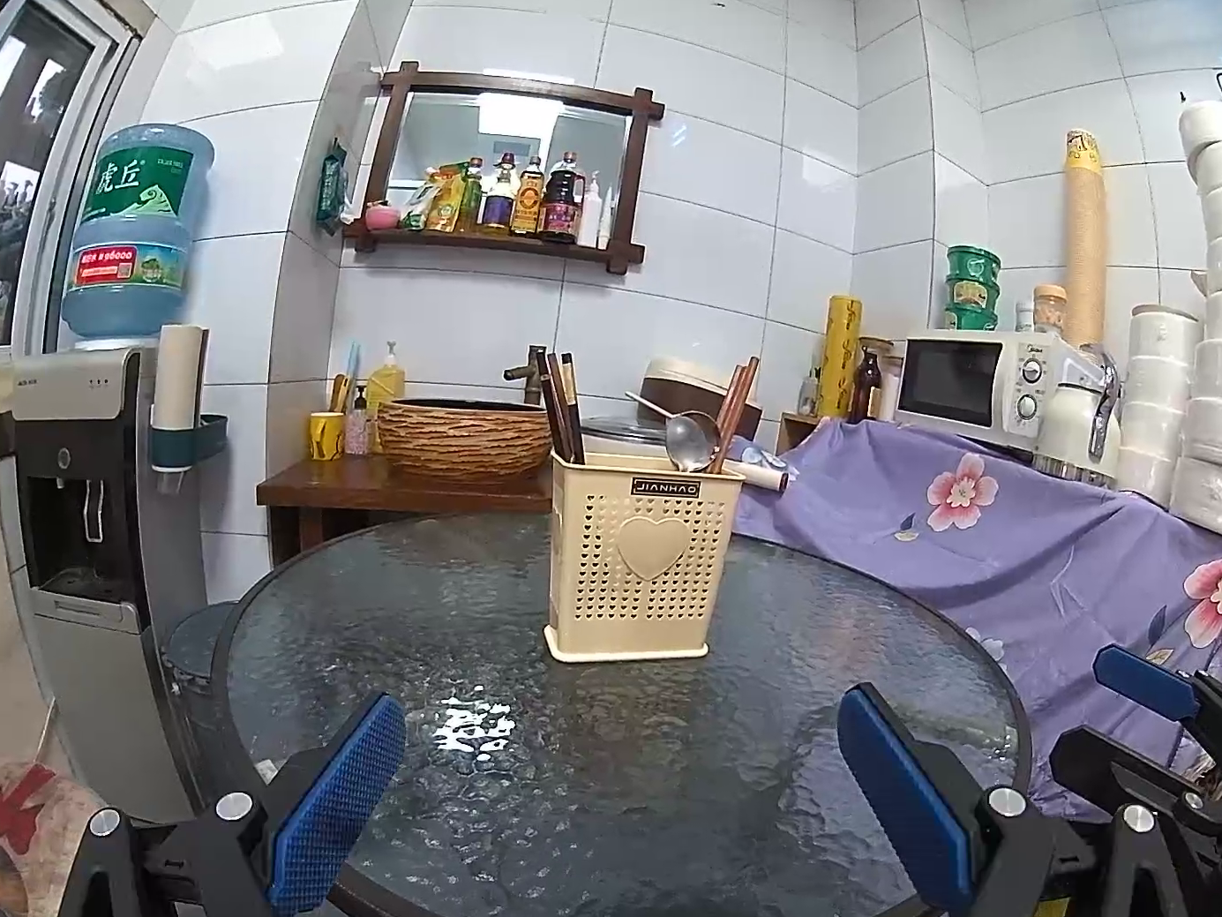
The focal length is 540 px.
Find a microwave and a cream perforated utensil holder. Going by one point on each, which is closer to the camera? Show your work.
Microwave: at (973, 379), depth: about 95.8 cm
Cream perforated utensil holder: at (643, 554), depth: about 41.1 cm
Compare the depths: 41.1 < 95.8
Closer: cream perforated utensil holder
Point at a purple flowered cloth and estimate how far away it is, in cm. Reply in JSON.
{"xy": [1020, 560], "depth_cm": 69.7}
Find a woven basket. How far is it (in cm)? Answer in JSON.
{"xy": [465, 435], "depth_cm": 94.4}
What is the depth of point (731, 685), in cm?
42.0
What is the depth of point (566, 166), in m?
1.118
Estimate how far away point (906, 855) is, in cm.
7.5
